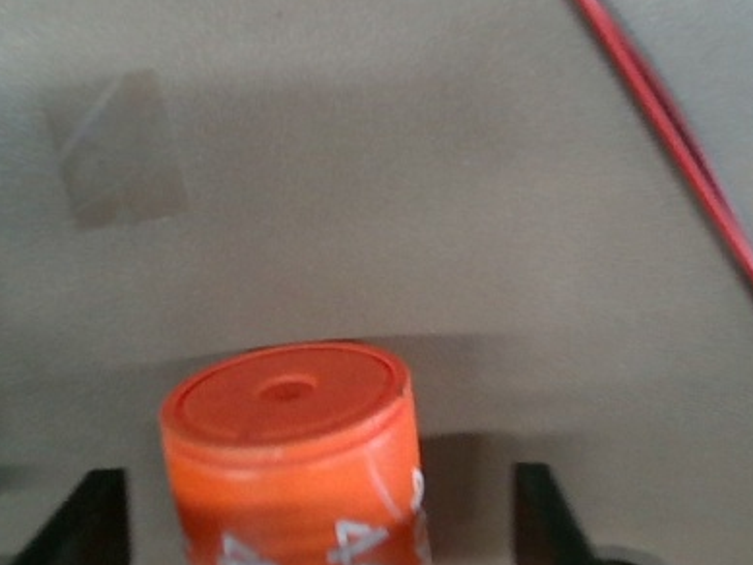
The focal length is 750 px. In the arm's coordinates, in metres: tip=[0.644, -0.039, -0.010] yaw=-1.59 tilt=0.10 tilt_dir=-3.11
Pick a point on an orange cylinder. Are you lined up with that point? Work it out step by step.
Orange cylinder: pixel (289, 442)
Spot straight below the gripper: (322, 491)
Error right in the image ≈ -0.002 m
Error up in the image ≈ 0.035 m
Image right, in the arm's axes = (cos(yaw), sin(yaw)) = (cos(-1.59), sin(-1.59)) = (-0.019, -1.000)
Image up, in the arm's axes = (-sin(yaw), cos(yaw)) = (1.000, -0.019)
Move = error right × image right + error up × image up = -0.002 × (-0.019, -1.000) + 0.035 × (1.000, -0.019) = (0.035, 0.001) m
Goal = tip + move = (0.644, -0.039) + (0.035, 0.001) = (0.679, -0.038) m
Distance to move = √(0.035² + 0.001²) = 0.035 m
Lined up (within 0.02 m)? 0.035 ≥ 0.02, so no
